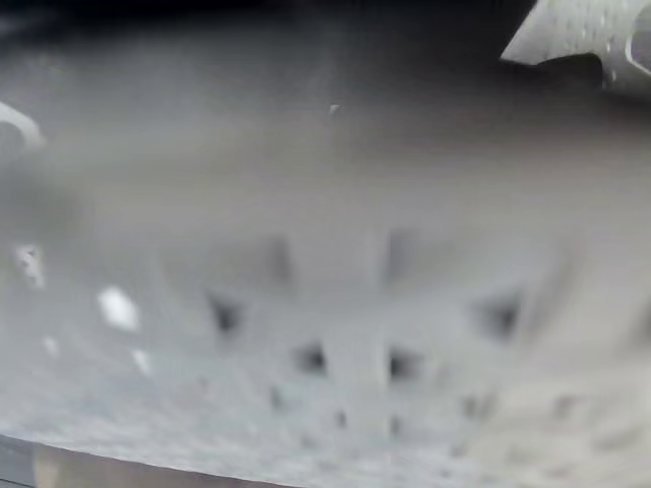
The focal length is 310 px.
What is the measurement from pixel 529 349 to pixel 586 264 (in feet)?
0.149

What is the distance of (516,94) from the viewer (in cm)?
8.6

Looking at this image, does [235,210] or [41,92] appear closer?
[41,92]

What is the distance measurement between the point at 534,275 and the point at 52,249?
0.191 m

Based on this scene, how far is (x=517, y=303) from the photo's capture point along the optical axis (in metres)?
0.114

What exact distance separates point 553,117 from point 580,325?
7.9cm

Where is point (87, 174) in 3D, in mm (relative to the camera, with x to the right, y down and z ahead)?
(-84, -30, 114)

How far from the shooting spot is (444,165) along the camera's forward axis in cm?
9.5

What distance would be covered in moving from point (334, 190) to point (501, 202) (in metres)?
0.053

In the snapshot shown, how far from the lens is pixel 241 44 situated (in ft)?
0.303

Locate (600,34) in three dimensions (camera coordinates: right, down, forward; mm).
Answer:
(107, -84, 113)

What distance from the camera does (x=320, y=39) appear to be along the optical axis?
0.094 metres

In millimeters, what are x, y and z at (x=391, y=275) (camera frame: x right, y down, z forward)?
(27, 7, 114)

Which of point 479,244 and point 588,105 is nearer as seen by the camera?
point 588,105

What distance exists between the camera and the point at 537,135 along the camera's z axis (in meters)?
0.089

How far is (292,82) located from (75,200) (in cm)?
9.5

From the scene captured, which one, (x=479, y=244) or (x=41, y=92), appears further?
(x=479, y=244)

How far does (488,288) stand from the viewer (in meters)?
0.113

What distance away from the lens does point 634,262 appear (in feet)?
0.313

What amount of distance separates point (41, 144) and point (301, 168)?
74 mm

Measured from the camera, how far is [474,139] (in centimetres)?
9.2
